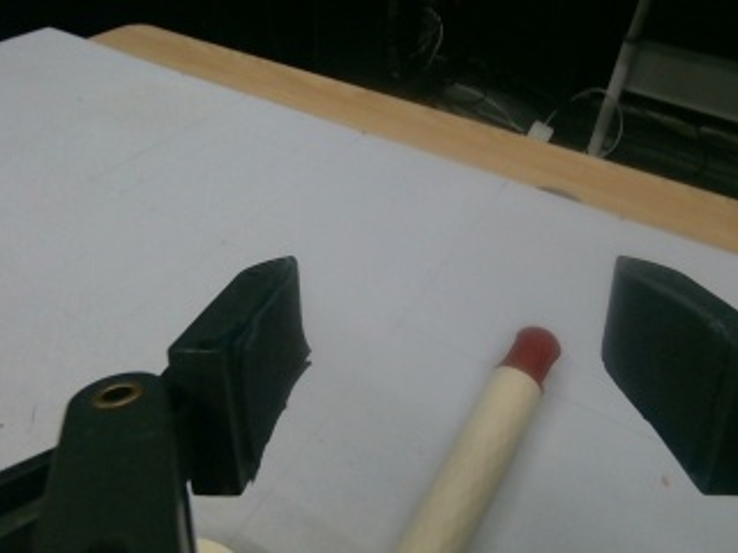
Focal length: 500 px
**Question:** Which of the spot at pixel column 91, row 150 and the spot at pixel column 14, row 501 is at the greater distance from the camera?
A. the spot at pixel column 91, row 150
B. the spot at pixel column 14, row 501
**Answer:** A.

**Question:** Which of the spot at pixel column 300, row 137 and the spot at pixel column 734, row 279 is at the greater distance from the camera?
A. the spot at pixel column 734, row 279
B. the spot at pixel column 300, row 137
**Answer:** B.

**Question:** Which of the spot at pixel column 455, row 146 and the spot at pixel column 603, row 279 is at the greater distance from the camera?
A. the spot at pixel column 455, row 146
B. the spot at pixel column 603, row 279
**Answer:** A.

**Question:** how far is it the spot at pixel column 300, row 137 to the spot at pixel column 603, row 279
A. 244 mm
B. 1130 mm
C. 525 mm
**Answer:** A.

**Question:** Less than 200 mm between the lens and the spot at pixel column 35, row 224?
A. Yes
B. No
**Answer:** B.

**Question:** The spot at pixel column 734, row 279 to the spot at pixel column 91, row 150, how far?
A. 436 mm
B. 200 mm
C. 92 mm
**Answer:** A.

